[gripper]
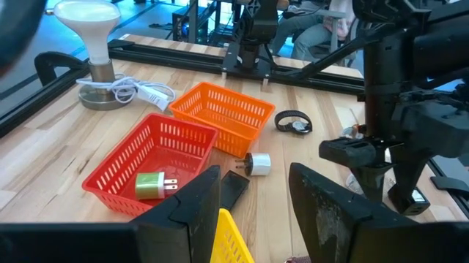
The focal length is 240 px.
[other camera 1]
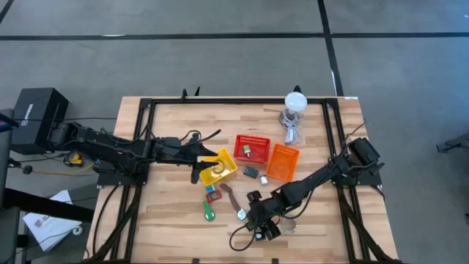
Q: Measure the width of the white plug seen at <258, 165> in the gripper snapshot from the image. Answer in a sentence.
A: From the image, the width of the white plug seen at <258, 165> in the gripper snapshot is estimated at 3.4cm.
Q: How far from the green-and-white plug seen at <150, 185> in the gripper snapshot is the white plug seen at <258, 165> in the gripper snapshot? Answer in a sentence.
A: From the white plug seen at <258, 165> in the gripper snapshot to the green-and-white plug seen at <150, 185> in the gripper snapshot it is 15.2cm.
